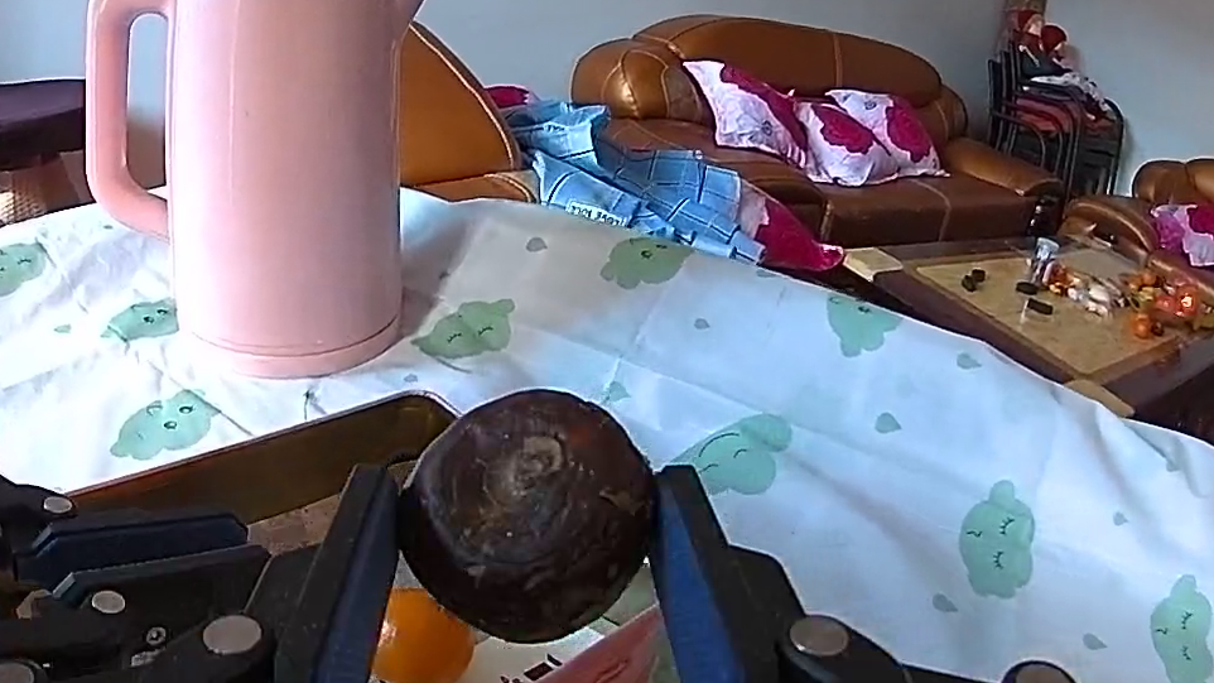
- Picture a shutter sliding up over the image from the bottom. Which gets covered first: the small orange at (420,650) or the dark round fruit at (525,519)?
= the small orange
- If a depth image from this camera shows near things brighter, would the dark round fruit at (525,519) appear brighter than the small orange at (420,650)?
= yes
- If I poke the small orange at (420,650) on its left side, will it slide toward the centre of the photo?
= yes
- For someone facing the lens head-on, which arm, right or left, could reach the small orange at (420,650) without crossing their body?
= right
